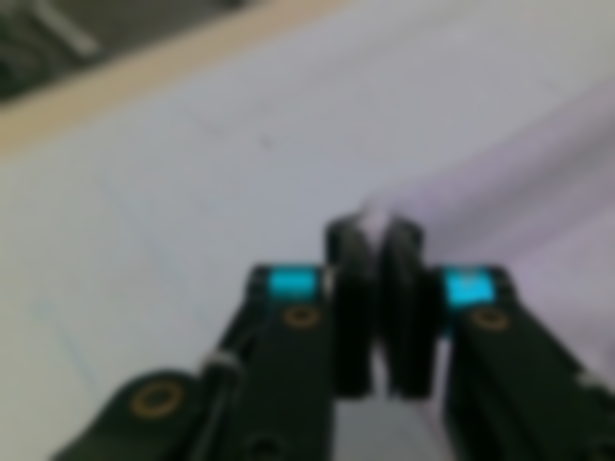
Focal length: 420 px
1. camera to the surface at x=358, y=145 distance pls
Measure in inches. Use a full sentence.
From the viewpoint of this photo, the surface at x=358, y=145 is 10.2 inches away.
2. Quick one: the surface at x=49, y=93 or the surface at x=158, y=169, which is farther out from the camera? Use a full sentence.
Between the surface at x=158, y=169 and the surface at x=49, y=93, the object deeper in the scene is the surface at x=49, y=93.
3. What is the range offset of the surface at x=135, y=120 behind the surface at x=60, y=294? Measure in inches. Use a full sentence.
Behind the surface at x=60, y=294, at a greater camera distance, sits the surface at x=135, y=120, by 2.7 inches.
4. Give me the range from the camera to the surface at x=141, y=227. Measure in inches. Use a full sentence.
From the look of it, the surface at x=141, y=227 is 9.1 inches from the camera.
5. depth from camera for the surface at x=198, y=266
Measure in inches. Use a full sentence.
Looking through the camera, the surface at x=198, y=266 is about 8.5 inches away.
